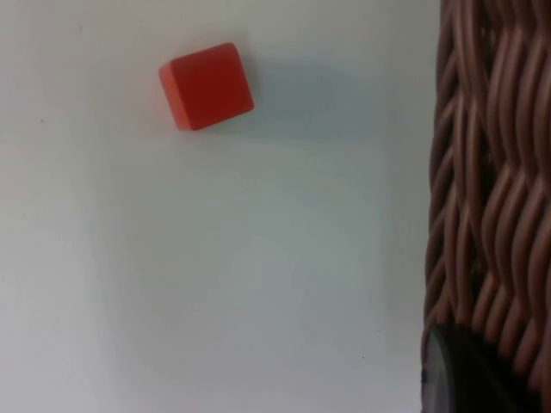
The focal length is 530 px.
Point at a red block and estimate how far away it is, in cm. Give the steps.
Location: (207, 86)
Opposite edges: (168, 100), (245, 74)
Size in pixels = sqrt((245 - 168)**2 + (100 - 74)**2) = 81 px
Physical size ~ 3.6 cm
Distance = focal length * physical size / size in pixels = 530 * 3.6 / 81 = 23.6 cm
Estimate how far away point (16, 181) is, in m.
0.223
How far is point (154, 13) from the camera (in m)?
0.234
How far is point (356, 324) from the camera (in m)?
0.299
